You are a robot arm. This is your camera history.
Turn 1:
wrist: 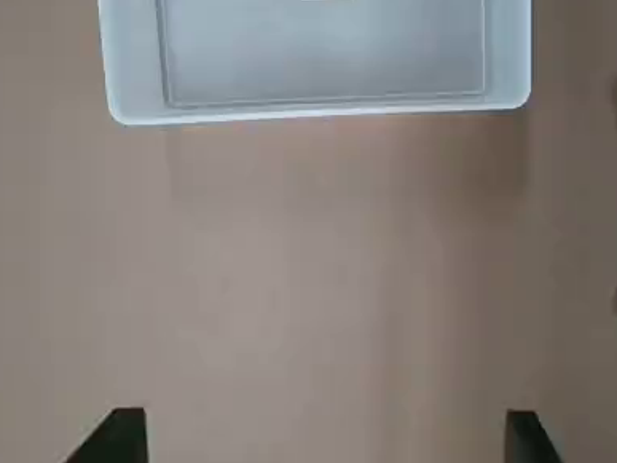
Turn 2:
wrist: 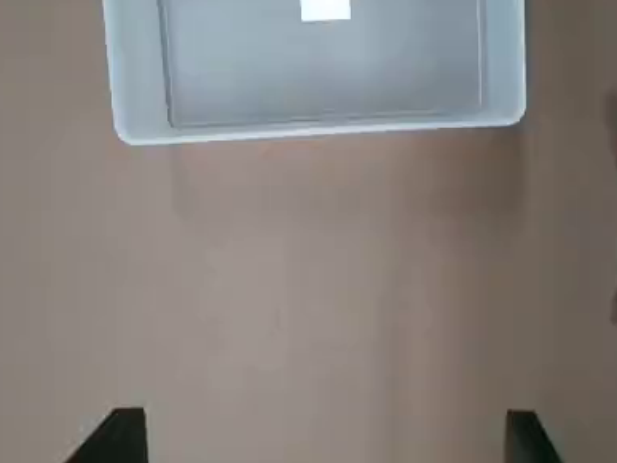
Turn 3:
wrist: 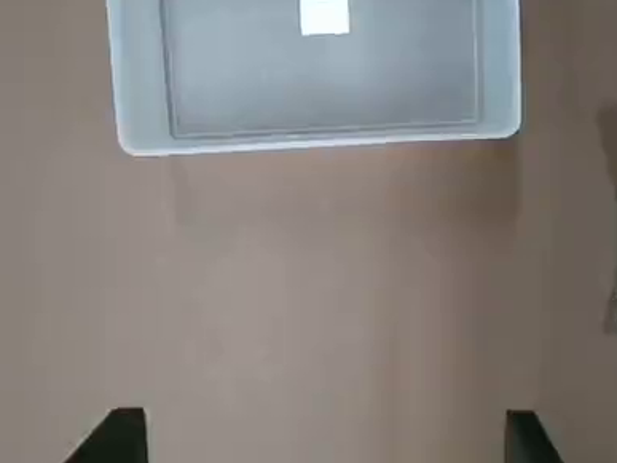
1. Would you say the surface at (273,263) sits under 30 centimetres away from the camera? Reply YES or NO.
NO
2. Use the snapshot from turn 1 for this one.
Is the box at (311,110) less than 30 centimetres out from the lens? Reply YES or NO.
NO
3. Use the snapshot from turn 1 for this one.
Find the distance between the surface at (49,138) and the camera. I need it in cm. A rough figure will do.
60 centimetres
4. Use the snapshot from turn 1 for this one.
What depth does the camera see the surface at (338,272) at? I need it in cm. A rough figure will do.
59 centimetres
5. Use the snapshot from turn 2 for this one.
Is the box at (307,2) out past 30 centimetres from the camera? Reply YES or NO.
YES
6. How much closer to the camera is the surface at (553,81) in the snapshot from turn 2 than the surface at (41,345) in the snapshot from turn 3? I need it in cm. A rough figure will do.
9 centimetres
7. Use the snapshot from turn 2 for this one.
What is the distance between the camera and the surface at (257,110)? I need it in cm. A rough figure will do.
59 centimetres
